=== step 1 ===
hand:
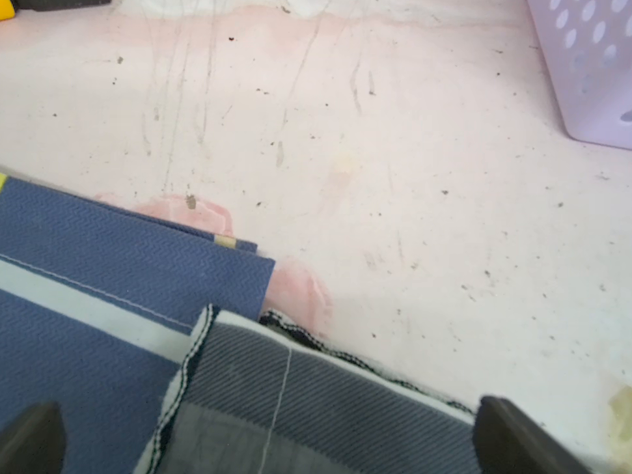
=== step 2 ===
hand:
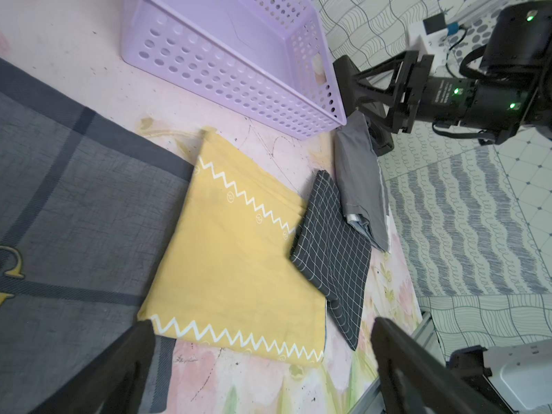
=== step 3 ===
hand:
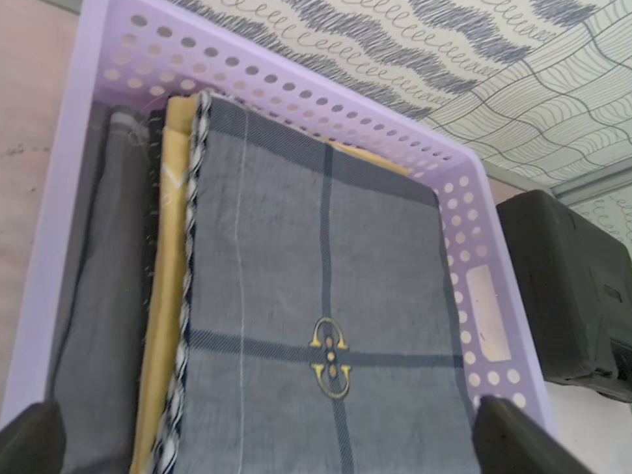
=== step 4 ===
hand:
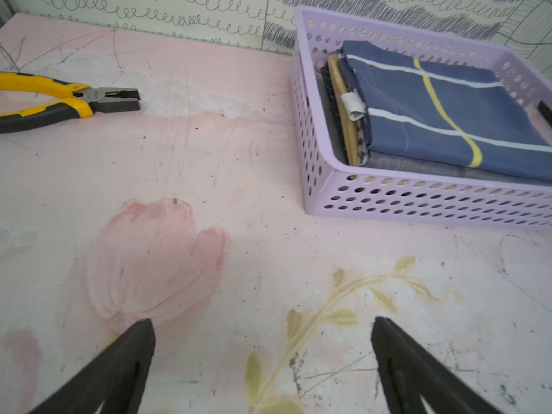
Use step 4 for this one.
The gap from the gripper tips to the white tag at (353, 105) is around 213 millimeters.
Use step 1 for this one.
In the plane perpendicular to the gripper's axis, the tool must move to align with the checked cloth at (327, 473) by 15 millimeters to the right and 27 millimeters down.
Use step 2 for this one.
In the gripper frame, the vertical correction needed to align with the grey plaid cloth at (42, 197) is 19 millimeters up.
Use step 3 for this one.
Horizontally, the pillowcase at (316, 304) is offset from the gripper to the right.
